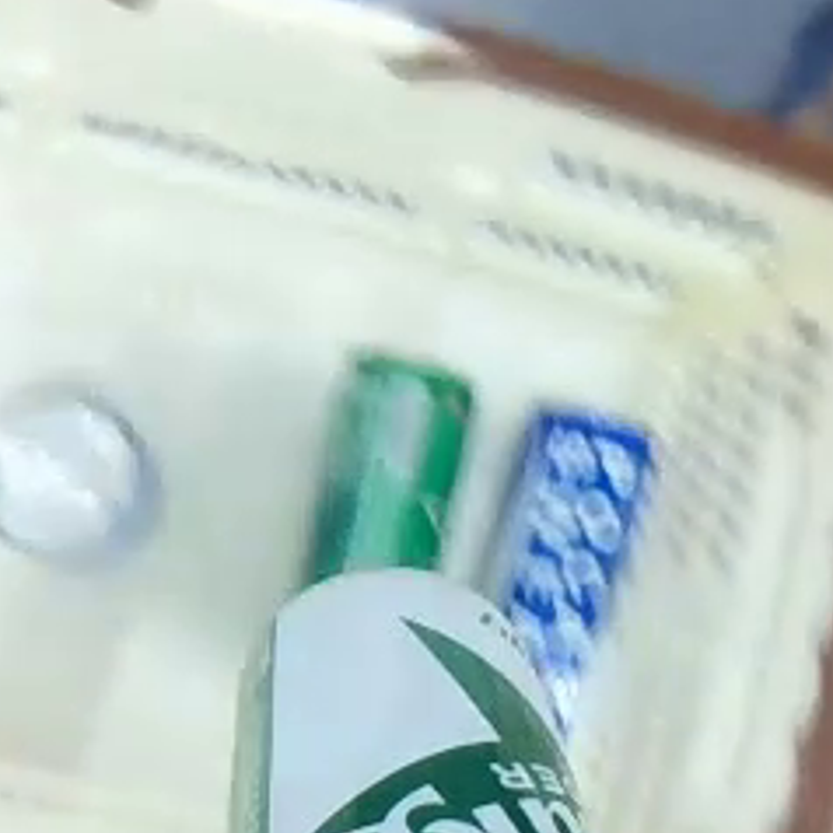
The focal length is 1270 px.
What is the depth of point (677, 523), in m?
0.46
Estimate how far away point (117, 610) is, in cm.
49.2
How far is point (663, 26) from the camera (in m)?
1.25
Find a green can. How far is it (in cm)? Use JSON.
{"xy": [393, 456], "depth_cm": 45.7}
